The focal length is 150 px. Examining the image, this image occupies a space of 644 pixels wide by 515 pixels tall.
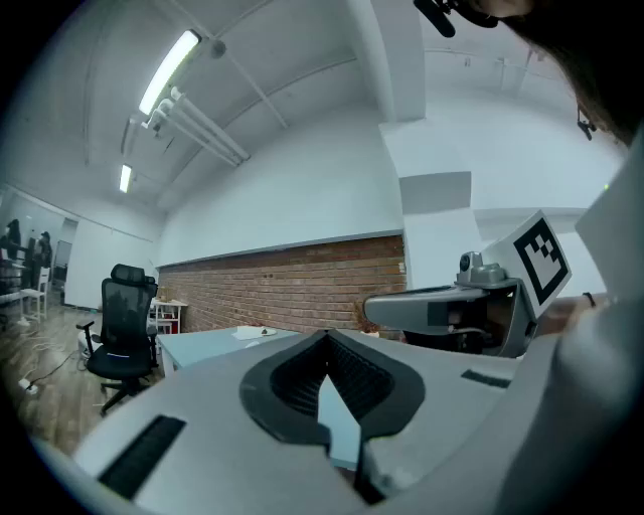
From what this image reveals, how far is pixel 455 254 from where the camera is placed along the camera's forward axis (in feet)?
2.08

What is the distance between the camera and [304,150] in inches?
52.67

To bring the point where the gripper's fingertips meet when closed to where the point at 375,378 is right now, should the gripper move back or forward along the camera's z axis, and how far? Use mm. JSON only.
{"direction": "back", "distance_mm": 54}

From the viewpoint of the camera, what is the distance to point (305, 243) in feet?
3.69

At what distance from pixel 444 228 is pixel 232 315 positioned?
75.04 inches

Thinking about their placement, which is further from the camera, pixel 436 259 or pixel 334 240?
pixel 334 240

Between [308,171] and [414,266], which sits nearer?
[414,266]

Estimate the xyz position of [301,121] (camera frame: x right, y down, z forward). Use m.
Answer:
(-0.277, -1.699, 1.525)

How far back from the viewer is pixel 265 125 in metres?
1.62

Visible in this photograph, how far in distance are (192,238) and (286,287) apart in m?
1.94

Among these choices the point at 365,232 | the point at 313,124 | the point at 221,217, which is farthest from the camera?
the point at 221,217

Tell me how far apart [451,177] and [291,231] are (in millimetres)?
1085

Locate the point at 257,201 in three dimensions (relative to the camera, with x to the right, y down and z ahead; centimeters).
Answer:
(-67.3, -55.6, 142.2)

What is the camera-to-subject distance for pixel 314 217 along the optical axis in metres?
1.10

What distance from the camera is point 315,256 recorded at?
1173mm

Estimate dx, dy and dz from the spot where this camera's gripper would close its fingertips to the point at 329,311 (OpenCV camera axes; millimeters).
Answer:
(35, 335, 923)

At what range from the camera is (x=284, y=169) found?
137.7cm

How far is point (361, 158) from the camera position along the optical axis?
3.471 ft

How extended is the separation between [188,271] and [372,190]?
2889 mm

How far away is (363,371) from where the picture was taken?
0.211 ft

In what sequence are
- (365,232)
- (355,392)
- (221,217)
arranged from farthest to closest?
(221,217)
(365,232)
(355,392)

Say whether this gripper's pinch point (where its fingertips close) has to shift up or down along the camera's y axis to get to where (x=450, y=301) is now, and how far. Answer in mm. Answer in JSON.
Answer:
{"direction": "up", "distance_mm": 19}

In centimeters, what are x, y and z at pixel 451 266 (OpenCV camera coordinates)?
(64.4, 4.9, 63.4)

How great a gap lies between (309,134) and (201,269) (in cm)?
225.4

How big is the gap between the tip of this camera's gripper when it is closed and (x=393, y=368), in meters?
0.06

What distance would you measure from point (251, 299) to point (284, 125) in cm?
211.3

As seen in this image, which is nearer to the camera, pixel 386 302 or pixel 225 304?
pixel 386 302
